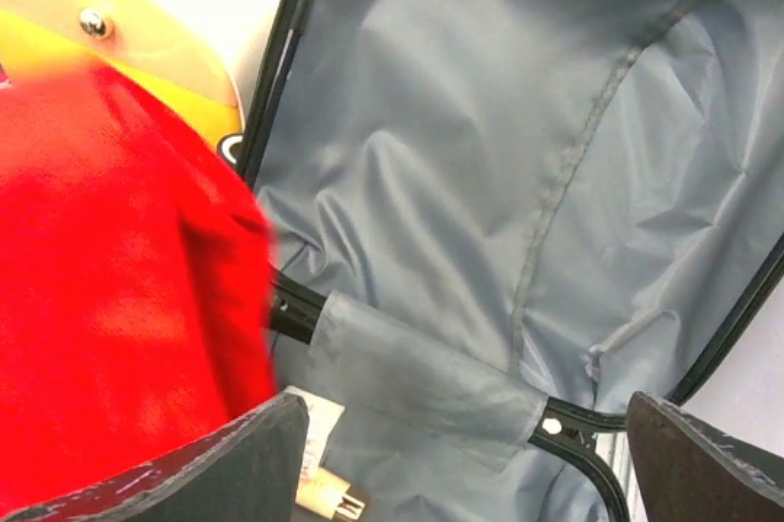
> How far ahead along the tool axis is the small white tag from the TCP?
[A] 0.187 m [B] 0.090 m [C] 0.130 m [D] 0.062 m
[A] 0.187 m
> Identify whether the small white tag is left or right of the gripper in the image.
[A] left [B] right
[A] left
